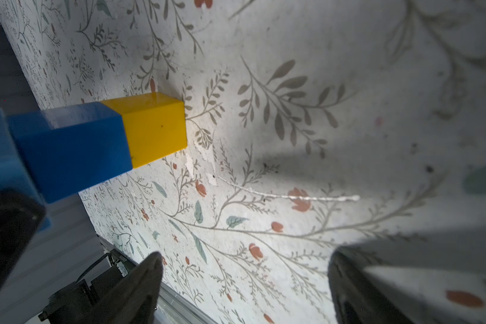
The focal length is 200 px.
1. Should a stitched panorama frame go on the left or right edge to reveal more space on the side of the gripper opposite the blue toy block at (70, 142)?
Right.
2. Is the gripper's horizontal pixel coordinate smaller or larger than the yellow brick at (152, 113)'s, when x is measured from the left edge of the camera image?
Larger.
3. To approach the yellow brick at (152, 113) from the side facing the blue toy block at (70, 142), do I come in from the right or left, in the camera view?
Left.
